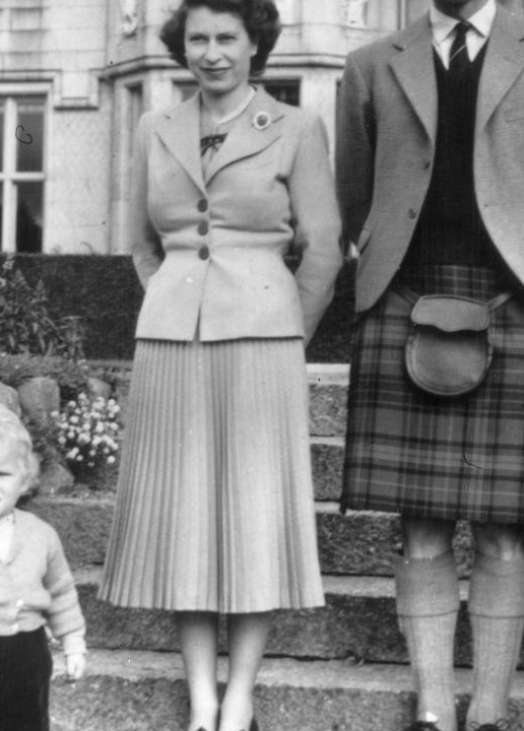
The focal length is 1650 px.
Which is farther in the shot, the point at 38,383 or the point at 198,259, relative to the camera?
the point at 38,383

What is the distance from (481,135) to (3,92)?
11.9m

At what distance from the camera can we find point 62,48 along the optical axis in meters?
15.0

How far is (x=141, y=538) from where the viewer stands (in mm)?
3997

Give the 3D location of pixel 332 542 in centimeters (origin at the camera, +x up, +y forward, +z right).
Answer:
(-53, 495, 21)

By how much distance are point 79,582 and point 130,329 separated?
5606 mm

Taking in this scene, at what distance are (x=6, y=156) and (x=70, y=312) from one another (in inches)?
205

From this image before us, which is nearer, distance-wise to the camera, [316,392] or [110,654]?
[110,654]

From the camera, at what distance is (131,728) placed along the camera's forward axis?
4291 mm

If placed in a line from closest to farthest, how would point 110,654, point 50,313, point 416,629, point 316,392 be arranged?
point 416,629 → point 110,654 → point 316,392 → point 50,313

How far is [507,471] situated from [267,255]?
0.78m

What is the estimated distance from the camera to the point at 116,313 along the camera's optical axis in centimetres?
1064

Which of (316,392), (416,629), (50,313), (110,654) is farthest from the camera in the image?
(50,313)

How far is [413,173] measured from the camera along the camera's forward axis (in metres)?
3.91

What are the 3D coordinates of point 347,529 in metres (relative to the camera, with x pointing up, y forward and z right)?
(-0.49, 4.96, 0.26)

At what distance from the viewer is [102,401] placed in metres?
6.26

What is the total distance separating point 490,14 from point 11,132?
1170 cm

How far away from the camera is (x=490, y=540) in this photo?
3836 mm

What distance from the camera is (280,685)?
4.23 m

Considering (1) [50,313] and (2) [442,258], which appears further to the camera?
(1) [50,313]

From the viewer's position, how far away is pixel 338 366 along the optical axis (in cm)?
924

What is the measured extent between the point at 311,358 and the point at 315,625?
5.67 meters

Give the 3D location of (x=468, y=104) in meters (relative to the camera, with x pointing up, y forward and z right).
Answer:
(0.62, 3.91, 0.49)
